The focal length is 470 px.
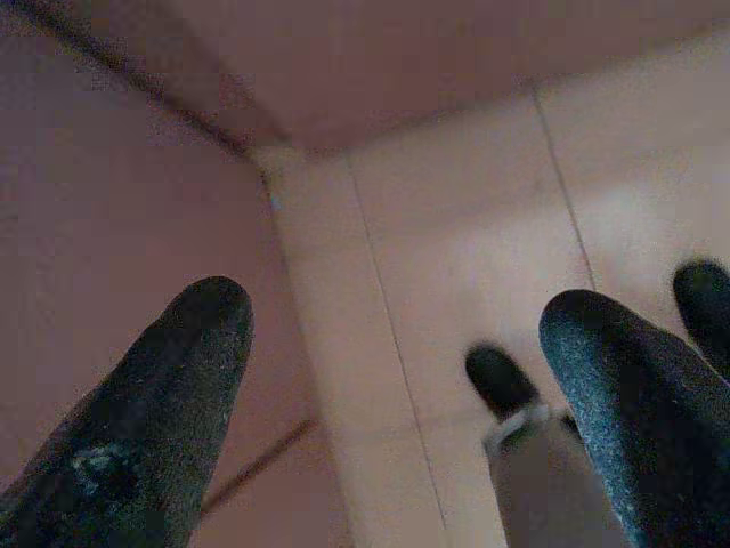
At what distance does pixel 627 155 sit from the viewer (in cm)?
63.5

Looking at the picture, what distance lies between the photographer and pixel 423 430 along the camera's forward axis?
2.298 ft

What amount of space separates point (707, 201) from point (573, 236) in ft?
0.586

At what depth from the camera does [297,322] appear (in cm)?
71.2

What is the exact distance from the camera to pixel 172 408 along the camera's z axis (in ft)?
0.214

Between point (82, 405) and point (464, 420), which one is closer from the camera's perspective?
point (82, 405)

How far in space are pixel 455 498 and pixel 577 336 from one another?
688 mm

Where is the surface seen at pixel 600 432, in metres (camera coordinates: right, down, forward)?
(0.041, 0.027, 0.079)

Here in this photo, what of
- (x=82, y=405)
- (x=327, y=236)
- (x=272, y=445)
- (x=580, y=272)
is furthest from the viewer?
(x=327, y=236)

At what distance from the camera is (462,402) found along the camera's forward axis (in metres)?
0.687

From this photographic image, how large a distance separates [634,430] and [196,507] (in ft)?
0.235

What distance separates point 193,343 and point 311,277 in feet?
2.203

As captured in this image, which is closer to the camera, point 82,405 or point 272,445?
point 82,405

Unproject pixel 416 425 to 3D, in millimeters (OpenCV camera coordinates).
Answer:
(78, 228, 700)

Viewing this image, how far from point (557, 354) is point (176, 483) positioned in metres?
0.075

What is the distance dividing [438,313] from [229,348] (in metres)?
0.625

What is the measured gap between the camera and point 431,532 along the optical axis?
2.274 ft

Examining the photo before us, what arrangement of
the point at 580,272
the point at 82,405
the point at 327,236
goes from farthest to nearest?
1. the point at 327,236
2. the point at 580,272
3. the point at 82,405

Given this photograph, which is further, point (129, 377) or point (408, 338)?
point (408, 338)

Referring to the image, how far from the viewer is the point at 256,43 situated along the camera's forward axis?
43.4 centimetres

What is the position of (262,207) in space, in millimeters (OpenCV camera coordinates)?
(-158, -105, 698)

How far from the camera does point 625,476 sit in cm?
7.3

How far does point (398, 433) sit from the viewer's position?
705 millimetres
